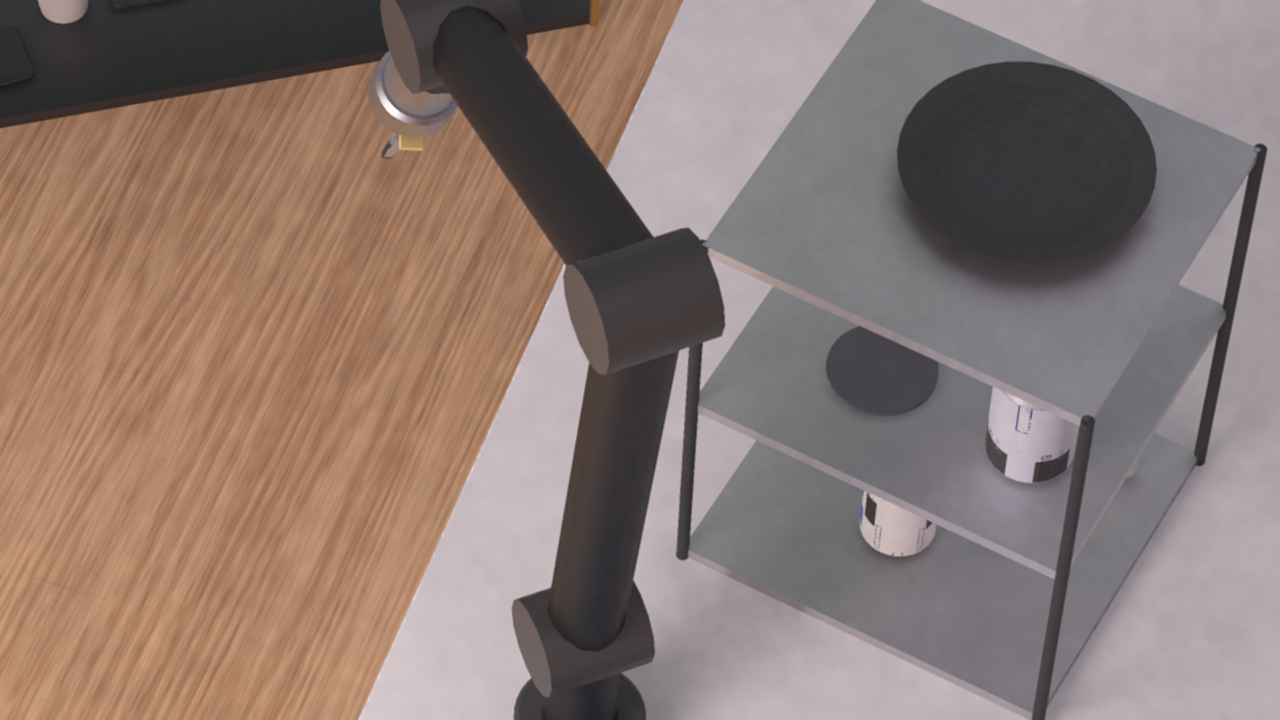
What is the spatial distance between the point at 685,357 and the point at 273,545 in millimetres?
828

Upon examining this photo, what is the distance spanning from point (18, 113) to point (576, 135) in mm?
1819

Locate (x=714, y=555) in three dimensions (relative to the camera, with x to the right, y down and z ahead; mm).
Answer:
(64, 169, 4511)

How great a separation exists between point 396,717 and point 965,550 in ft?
1.703

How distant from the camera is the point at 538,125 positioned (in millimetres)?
3951

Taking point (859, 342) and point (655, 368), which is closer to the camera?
point (655, 368)

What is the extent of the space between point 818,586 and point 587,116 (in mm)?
1305

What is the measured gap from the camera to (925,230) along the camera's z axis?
13.752 ft

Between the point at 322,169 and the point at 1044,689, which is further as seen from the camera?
the point at 322,169

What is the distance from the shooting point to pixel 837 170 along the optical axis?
4.226 meters

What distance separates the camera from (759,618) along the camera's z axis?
448.7cm

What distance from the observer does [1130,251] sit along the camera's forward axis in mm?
4185

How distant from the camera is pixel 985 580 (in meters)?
4.504

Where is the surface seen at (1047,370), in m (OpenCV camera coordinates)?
(0.321, 0.008, 4.111)

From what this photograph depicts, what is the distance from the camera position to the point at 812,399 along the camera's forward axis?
14.275 feet

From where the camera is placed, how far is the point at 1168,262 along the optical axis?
4.179 meters

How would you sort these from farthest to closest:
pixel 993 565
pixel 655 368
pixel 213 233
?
1. pixel 213 233
2. pixel 993 565
3. pixel 655 368
